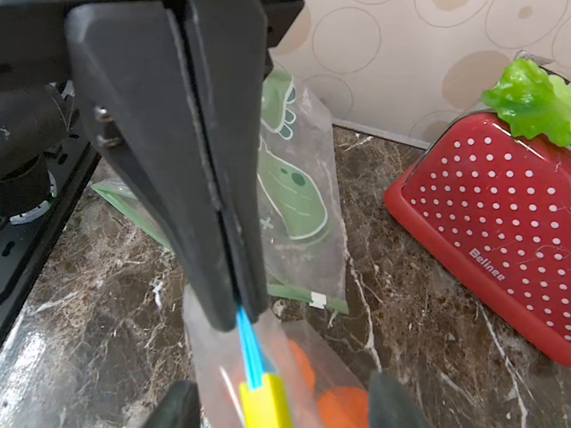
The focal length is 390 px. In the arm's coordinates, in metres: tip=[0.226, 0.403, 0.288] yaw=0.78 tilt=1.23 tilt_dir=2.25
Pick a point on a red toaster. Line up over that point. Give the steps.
Red toaster: at (554, 227)
Going straight down, the gripper lands at: (285, 395)
Gap right in the image ≈ 0.311 m
Gap up in the image ≈ 0.198 m
Image right, in the arm's axes = (cos(yaw), sin(yaw)) = (cos(0.78), sin(0.78)) = (0.711, 0.703)
Image up, in the arm's axes = (-sin(yaw), cos(yaw)) = (-0.703, 0.711)
Move = gap right × image right + gap up × image up = 0.311 × (0.711, 0.703) + 0.198 × (-0.703, 0.711) = (0.082, 0.359) m
Goal = tip + move = (0.226, 0.403) + (0.082, 0.359) = (0.308, 0.762) m
Distance to move = √(0.082² + 0.359²) = 0.368 m
Already lined up (within 0.02 m)? 0.368 ≥ 0.02, so no
